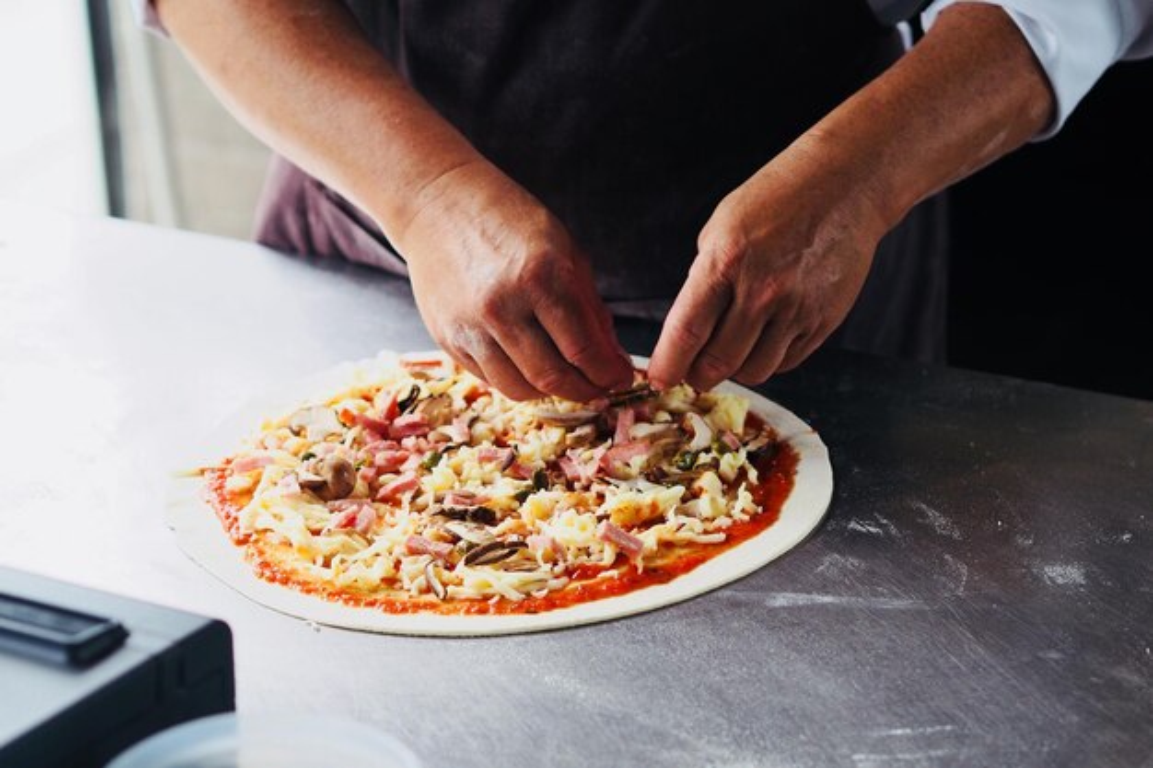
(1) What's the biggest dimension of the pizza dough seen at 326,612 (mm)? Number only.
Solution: 314
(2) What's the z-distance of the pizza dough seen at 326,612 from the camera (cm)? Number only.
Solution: 98.5
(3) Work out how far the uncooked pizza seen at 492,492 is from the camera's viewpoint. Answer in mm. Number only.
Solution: 1084
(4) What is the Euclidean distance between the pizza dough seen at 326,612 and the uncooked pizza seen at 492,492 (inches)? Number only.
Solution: 5.2
